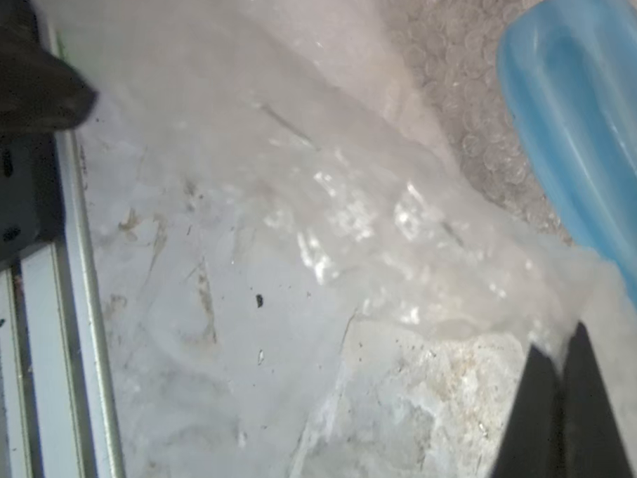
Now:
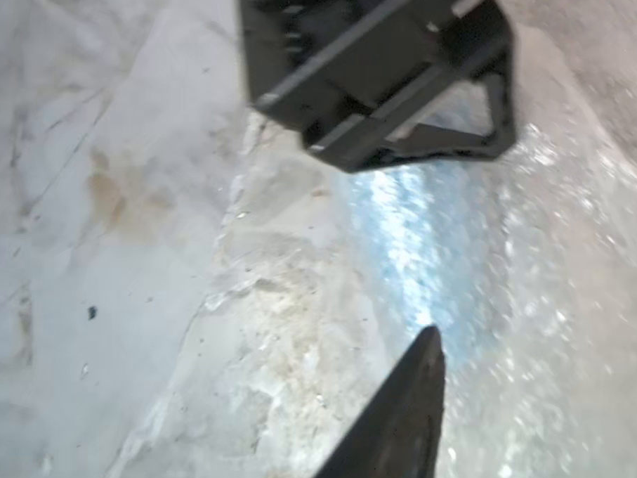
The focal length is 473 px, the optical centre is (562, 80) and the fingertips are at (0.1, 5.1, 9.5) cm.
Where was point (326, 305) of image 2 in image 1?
[481, 326]
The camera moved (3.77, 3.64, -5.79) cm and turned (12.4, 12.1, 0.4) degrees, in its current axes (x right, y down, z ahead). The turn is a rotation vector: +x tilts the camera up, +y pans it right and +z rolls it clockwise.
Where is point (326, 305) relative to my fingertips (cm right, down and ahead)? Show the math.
Same point in image 1: (481, 326)
Lens distortion: small
With the camera's turn undone = (481, 326) rotated by (-12.4, -12.1, -0.4) degrees = (352, 501)
Disparity in y = 501 - 305 = 196 px
Pixels from centre = 501 - 80 = 421 px
Depth = (focal length * move down - pixels from centre * move ahead) / disparity = (473 * 3.64 - 421 * (-5.79)) / 196 = (1721.72 - (-2437.59)) / 196 = 4159.31 / 196 = 21.2 cm
Right of the camera ≈ -10.6 cm
Down from the camera ≈ 9.4 cm
Offset = (right, down, depth) - fingertips = (-10.6, 9.4, 21.2) - (0.1, 5.1, 9.5) = (-10.7, 4.3, 11.7) cm
Between the fingers? no
